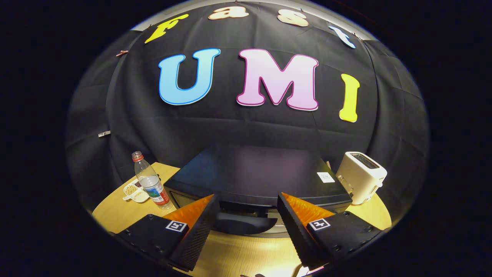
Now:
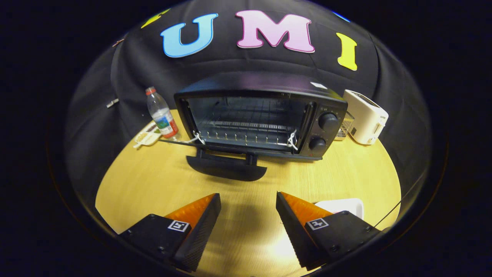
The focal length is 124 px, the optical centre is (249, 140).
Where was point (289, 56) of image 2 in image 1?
[291, 117]
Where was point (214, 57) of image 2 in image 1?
[211, 113]
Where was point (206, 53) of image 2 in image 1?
[202, 106]
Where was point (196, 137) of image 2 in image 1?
hidden
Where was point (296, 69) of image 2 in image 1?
[297, 132]
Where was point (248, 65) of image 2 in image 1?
[246, 128]
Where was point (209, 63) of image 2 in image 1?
[204, 120]
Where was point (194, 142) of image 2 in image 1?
hidden
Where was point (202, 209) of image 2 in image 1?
on the gripper
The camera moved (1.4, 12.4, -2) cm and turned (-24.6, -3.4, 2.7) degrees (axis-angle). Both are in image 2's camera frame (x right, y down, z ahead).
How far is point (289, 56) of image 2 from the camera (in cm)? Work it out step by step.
Match in image 1: (291, 117)
Lens distortion: too large to triangulate
Estimated depth ~ 42.2 cm
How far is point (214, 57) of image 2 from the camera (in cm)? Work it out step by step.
Match in image 1: (211, 113)
Lens distortion: too large to triangulate
Estimated depth ~ 43.7 cm
